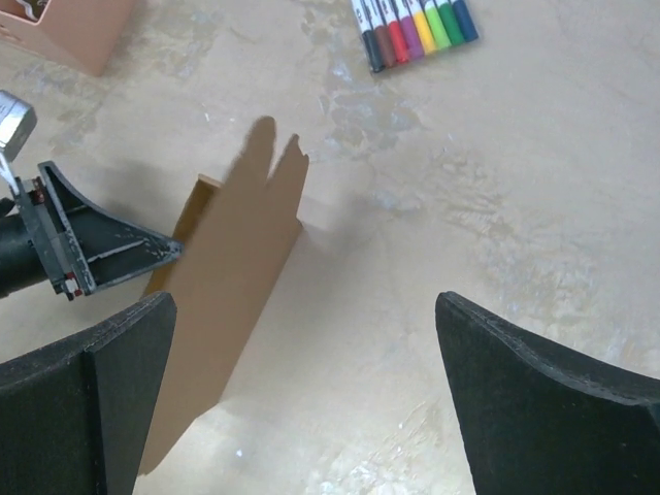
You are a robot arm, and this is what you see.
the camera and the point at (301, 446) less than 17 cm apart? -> no
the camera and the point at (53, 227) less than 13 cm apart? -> no
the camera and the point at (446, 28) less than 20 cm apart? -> no
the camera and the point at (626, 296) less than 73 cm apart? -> yes
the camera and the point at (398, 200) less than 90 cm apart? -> yes
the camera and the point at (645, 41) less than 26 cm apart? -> no
